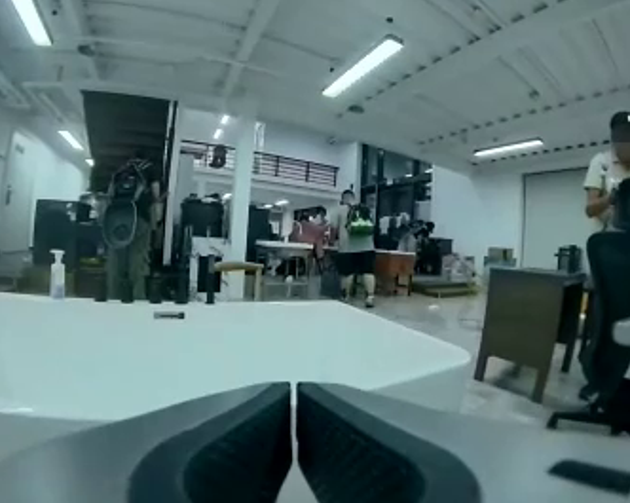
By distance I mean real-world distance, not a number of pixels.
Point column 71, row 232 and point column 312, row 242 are 3.30 m apart.
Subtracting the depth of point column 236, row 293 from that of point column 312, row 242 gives 0.73 m.
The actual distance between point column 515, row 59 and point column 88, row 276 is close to 5.24 m.
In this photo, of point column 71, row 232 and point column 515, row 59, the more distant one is point column 71, row 232.
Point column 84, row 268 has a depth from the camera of 2.70 m.
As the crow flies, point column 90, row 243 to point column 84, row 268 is 0.34 m.
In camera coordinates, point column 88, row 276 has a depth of 2.65 m.
